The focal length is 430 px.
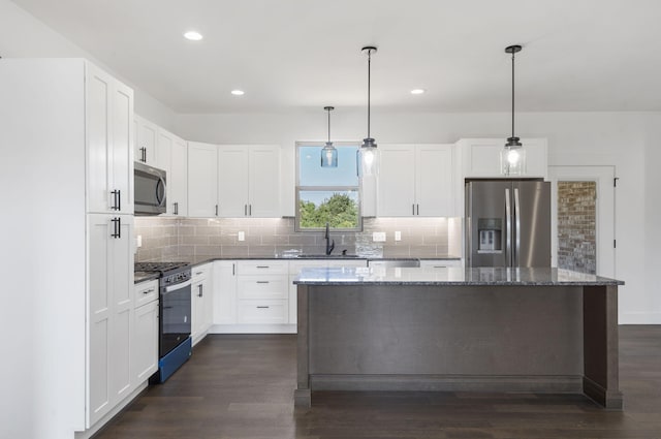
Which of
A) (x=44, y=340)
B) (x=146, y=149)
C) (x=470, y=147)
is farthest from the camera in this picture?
(x=470, y=147)

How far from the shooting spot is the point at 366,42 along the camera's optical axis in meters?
3.34

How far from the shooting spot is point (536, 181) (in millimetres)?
5039

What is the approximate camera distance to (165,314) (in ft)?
11.9

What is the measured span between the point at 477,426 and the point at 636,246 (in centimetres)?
415

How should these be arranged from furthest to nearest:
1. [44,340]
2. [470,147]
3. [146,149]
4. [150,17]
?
[470,147] → [146,149] → [150,17] → [44,340]

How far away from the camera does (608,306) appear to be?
303 centimetres

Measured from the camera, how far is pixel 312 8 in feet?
9.25

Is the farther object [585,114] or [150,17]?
[585,114]

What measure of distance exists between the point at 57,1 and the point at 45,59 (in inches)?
22.0

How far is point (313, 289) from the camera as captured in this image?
3338 millimetres

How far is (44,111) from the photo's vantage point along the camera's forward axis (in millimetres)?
2482

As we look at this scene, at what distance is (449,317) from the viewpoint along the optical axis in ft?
10.9

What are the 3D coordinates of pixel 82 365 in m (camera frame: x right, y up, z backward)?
(-1.45, -0.85, -2.50)

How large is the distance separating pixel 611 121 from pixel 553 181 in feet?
3.51

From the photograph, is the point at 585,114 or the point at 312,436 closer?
the point at 312,436

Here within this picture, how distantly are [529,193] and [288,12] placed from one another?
340 cm

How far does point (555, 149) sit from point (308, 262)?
349 centimetres

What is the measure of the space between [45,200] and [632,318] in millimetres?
6384

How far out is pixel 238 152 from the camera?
17.7ft

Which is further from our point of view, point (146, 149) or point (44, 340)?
point (146, 149)

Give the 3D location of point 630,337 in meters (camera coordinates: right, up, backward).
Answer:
(3.40, -1.33, -4.86)

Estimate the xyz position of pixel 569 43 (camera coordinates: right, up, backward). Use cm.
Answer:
(188, 138, -338)
